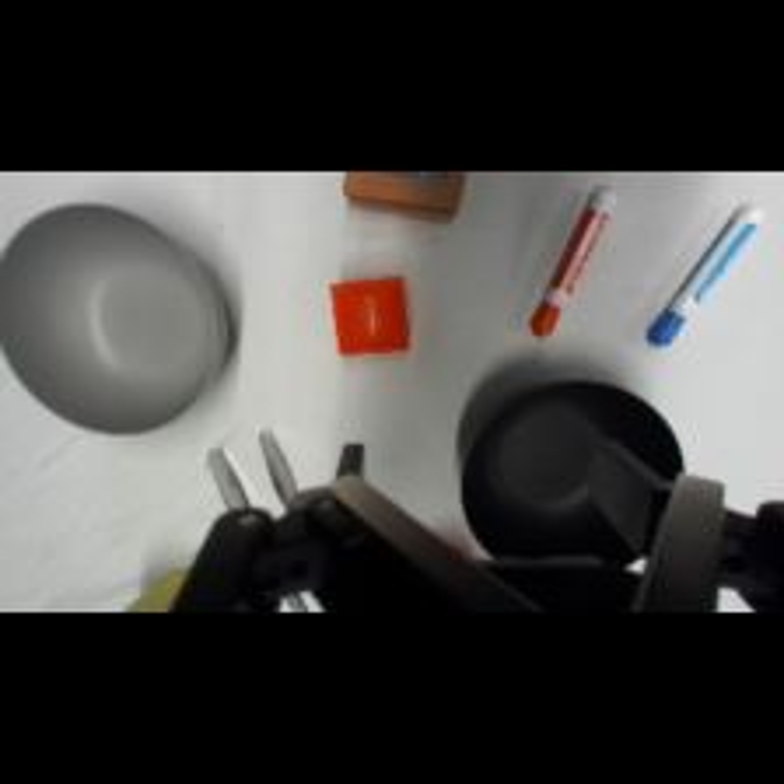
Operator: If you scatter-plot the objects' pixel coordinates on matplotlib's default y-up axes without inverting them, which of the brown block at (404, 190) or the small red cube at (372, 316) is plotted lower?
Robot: The brown block
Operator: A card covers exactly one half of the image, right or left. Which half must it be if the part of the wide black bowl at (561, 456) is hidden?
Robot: Right
